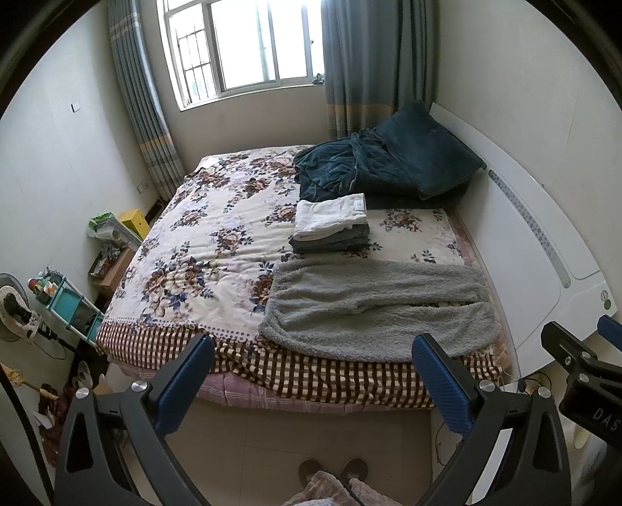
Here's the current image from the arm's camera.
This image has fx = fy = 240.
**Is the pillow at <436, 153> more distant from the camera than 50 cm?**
yes

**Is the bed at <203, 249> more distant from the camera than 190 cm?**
no

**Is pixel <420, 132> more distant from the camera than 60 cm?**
yes

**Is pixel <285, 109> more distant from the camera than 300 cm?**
no

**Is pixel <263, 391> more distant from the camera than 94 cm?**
no

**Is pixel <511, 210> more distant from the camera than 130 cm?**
no

